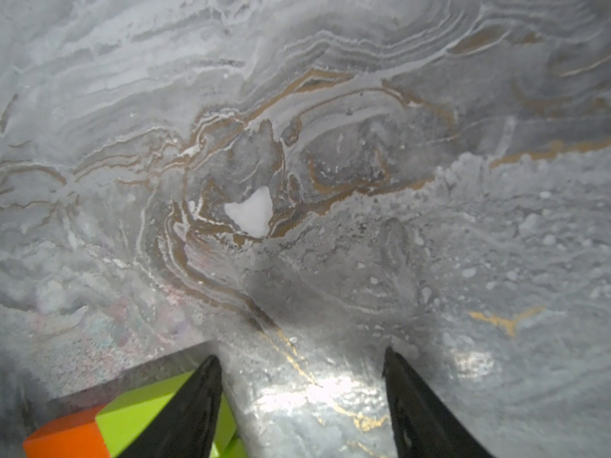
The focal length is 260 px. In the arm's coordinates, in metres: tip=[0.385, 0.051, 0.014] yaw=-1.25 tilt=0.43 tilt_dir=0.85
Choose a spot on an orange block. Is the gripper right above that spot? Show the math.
Orange block: pixel (70, 437)
Going straight down, the gripper lands at: (310, 358)
Offset right in the picture ≈ -0.111 m
Offset up in the picture ≈ -0.045 m
Picture right, in the arm's axes = (cos(yaw), sin(yaw)) = (cos(-1.25), sin(-1.25)) = (0.315, -0.949)
Picture up, in the arm's axes = (-sin(yaw), cos(yaw)) = (0.949, 0.315)
Move = offset right × picture right + offset up × picture up = -0.111 × (0.315, -0.949) + (-0.045) × (0.949, 0.315) = (-0.078, 0.091) m
Target = tip + move = (0.385, 0.051) + (-0.078, 0.091) = (0.307, 0.142) m
Length of the move = √((-0.078)² + 0.091²) = 0.120 m
Lined up (within 0.02 m)? 0.120 ≥ 0.02, so no
